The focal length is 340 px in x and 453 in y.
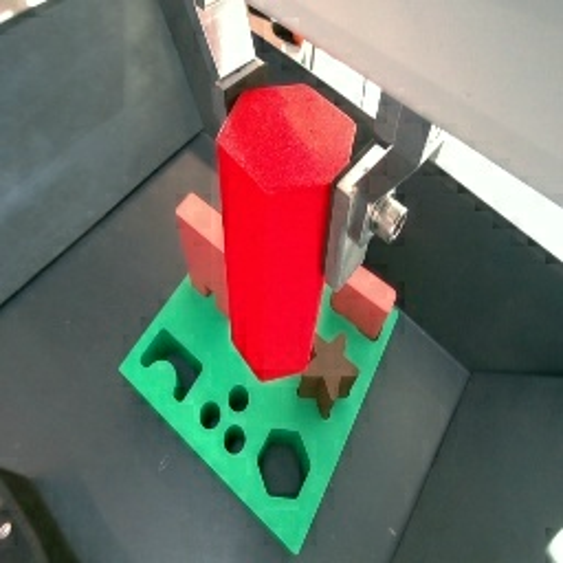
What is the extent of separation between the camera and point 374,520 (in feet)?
1.21

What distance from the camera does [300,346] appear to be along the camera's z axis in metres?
0.18

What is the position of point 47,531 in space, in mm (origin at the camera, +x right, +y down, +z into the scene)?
(-216, 178, 322)

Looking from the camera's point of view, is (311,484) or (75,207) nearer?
(311,484)

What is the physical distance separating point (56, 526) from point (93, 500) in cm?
3.6

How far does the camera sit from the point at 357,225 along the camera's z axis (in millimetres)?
118

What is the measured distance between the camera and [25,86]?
0.45m

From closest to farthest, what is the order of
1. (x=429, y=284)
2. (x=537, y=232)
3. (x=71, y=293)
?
(x=429, y=284) → (x=71, y=293) → (x=537, y=232)

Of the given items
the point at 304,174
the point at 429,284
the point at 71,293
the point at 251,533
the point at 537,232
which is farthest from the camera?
the point at 537,232

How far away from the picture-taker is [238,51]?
5.47 inches

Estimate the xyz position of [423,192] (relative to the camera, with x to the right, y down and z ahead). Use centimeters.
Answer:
(16.8, -7.6, 38.8)

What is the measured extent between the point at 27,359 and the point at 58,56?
308 mm

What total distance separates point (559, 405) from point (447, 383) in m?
0.11

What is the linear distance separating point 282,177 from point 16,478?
0.38m

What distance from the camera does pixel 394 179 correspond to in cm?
10.6

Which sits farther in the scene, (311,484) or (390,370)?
(390,370)

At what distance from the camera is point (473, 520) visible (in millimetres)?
326

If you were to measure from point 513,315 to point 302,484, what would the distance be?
0.879 ft

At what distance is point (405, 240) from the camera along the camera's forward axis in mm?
426

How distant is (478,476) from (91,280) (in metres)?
0.50

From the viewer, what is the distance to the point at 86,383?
409 millimetres

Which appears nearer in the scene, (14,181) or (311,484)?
(311,484)

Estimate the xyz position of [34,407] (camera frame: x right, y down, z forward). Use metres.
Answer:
(-0.280, 0.110, 0.395)
